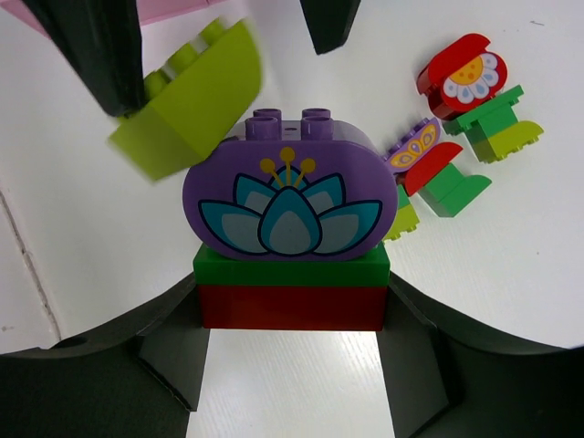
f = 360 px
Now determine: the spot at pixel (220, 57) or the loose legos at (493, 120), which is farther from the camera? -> loose legos at (493, 120)
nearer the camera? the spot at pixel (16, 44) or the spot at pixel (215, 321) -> spot at pixel (215, 321)
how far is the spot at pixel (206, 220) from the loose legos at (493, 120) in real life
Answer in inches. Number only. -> 11.8
